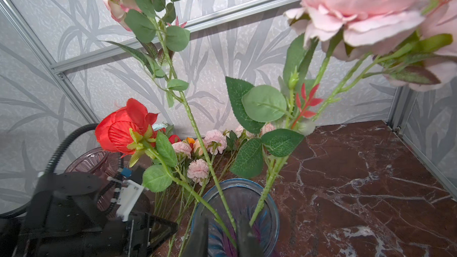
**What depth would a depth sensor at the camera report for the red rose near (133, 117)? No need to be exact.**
0.22 m

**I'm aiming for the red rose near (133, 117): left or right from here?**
Left

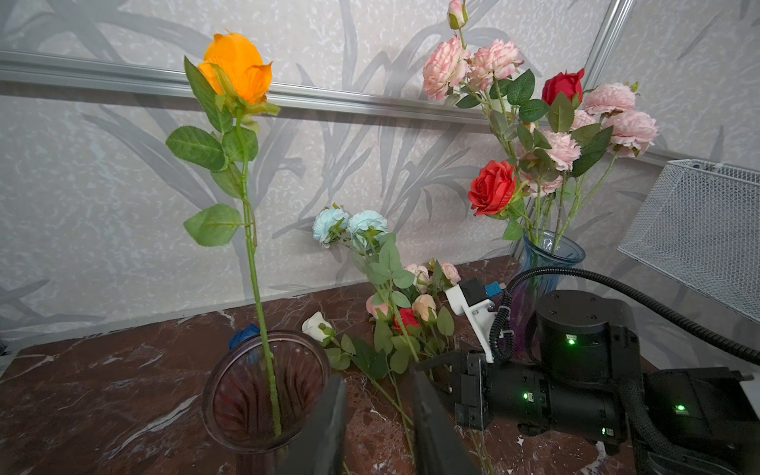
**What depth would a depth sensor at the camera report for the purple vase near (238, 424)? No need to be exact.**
0.22 m

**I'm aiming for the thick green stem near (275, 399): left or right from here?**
Left

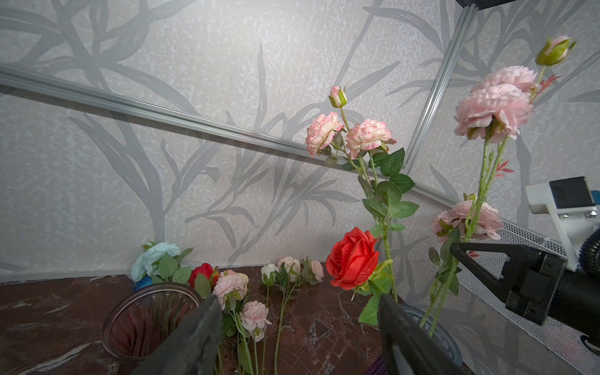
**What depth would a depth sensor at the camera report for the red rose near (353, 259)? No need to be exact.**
0.26 m

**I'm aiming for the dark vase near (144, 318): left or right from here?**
Left

